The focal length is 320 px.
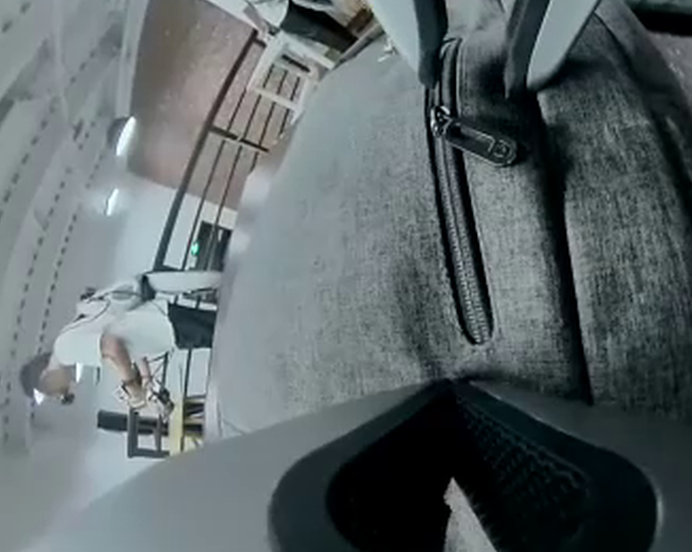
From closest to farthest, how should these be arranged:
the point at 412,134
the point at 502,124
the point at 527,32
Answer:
the point at 527,32 < the point at 502,124 < the point at 412,134

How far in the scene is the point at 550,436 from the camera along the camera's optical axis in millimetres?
65

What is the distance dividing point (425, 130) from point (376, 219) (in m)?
0.044

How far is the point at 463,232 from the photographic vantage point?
10.9 cm

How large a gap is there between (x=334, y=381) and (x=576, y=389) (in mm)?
92

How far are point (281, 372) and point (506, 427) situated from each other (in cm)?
11.2

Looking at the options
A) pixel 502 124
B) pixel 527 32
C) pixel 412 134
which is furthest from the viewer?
pixel 412 134

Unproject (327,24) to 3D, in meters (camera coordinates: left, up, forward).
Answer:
(0.274, 1.996, 2.205)

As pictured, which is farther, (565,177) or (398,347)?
(398,347)

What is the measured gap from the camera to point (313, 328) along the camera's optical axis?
0.491 ft

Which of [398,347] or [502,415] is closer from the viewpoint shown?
[502,415]

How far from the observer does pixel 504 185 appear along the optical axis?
0.086 metres

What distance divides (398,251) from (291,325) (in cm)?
6.8

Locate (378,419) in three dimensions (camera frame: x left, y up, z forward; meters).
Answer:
(-0.008, -0.040, 0.089)

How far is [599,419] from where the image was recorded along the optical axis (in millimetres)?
66

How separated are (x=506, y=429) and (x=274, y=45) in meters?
3.167

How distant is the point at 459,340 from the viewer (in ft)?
0.351

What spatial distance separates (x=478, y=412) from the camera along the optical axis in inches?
3.38

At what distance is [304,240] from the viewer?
0.168 metres

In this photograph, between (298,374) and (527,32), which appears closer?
(527,32)

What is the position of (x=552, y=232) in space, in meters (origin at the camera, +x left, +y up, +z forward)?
(-0.055, 0.011, 0.074)

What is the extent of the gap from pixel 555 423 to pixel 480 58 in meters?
0.134

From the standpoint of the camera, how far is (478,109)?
9.8cm
